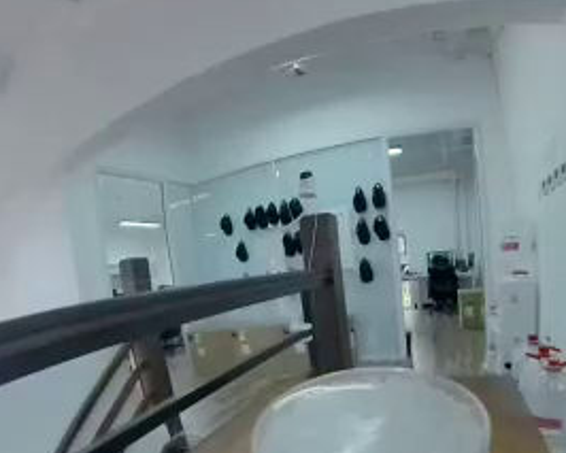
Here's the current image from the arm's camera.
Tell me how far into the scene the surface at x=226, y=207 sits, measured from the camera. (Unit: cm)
Maybe 408.4 centimetres.
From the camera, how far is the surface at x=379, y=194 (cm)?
The camera is 323.8 centimetres from the surface at x=379, y=194.
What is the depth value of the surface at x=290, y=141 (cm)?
374.1 centimetres, roughly.
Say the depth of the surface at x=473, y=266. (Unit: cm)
535.6 centimetres or so.
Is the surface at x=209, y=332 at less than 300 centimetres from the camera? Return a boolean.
False
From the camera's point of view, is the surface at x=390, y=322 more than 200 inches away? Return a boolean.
False
